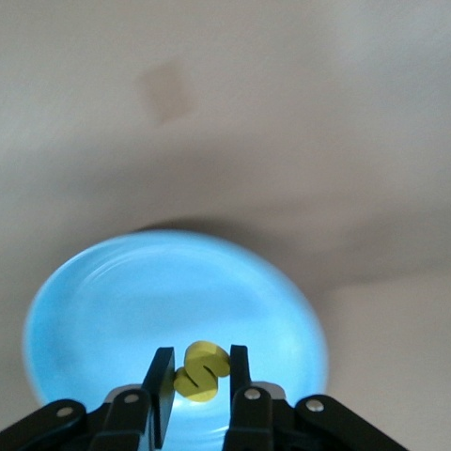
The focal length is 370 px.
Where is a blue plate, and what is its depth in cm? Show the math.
Location: (141, 291)
Opposite edges: (26, 323), (314, 314)
Size in pixels = sqrt((314 - 26)**2 + (323 - 314)**2) = 288 px
Physical size ~ 18.0 cm
Distance = focal length * physical size / size in pixels = 370 * 18.0 / 288 = 23.1 cm
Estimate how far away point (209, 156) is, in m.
0.21
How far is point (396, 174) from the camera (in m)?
0.21
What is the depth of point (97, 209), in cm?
22.8
